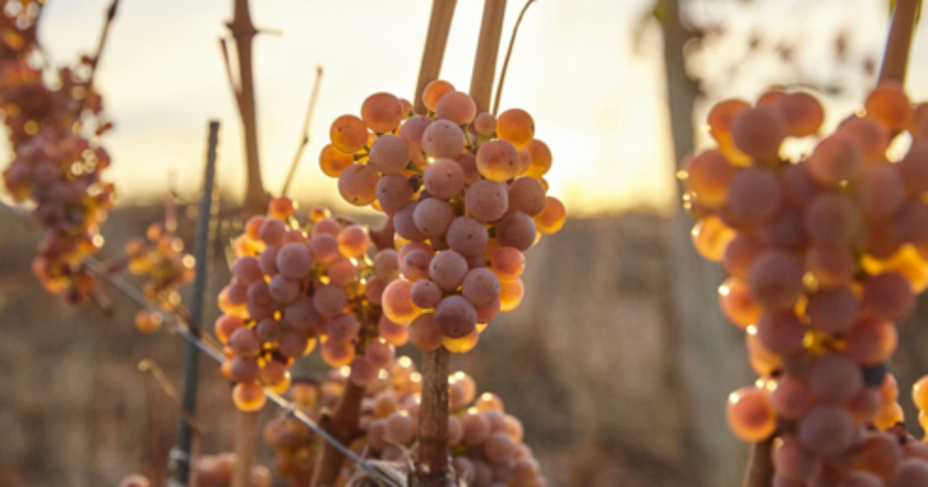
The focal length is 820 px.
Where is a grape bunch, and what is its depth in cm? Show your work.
Position in the image: (447, 205)
Edges: (407, 102), (484, 326)
Apparent span = √((484 - 407)² + (326 - 102)²) = 237 px
Real span ≈ 8.7 cm
Depth = focal length × real span / apparent span = 820 × 8.7 / 237 = 30.1 cm
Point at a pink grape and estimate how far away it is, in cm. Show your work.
Position in the image: (777, 280)
Edges: (775, 251), (777, 309)
Apparent span = √((777 - 775)² + (309 - 251)²) = 58 px
Real span ≈ 1.5 cm
Depth = focal length × real span / apparent span = 820 × 1.5 / 58 = 21.2 cm
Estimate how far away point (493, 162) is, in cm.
28.4
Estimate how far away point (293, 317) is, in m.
0.402
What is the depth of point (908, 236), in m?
0.210
